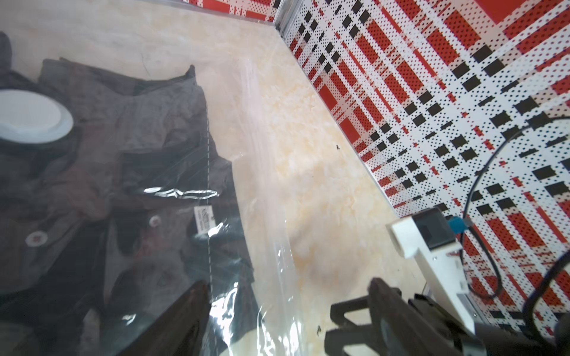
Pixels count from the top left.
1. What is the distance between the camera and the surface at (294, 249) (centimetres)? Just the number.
30.2
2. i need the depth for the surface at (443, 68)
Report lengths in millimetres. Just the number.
396
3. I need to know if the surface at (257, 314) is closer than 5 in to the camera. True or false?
false
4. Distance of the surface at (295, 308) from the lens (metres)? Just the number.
0.266
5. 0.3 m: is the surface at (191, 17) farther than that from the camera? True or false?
true
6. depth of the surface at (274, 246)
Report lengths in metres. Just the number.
0.288
